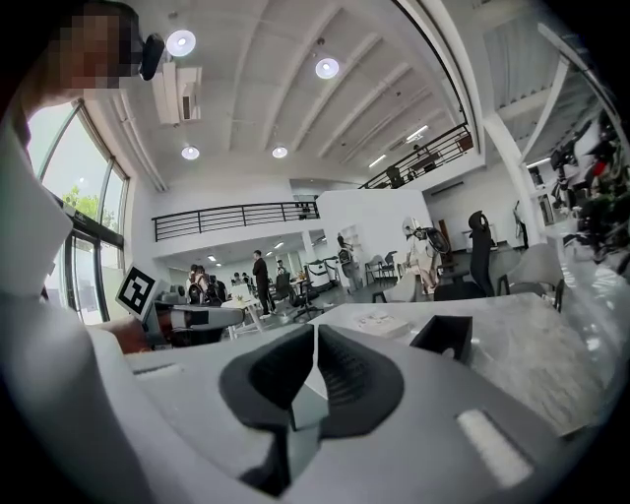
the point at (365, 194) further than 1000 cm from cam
no
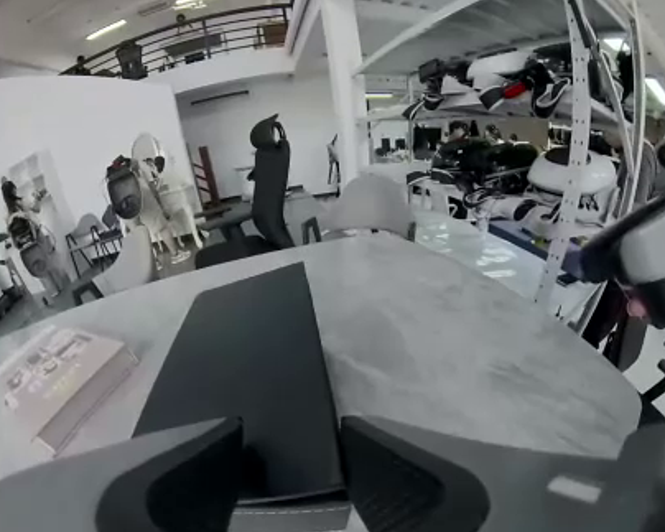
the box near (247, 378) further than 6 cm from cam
yes
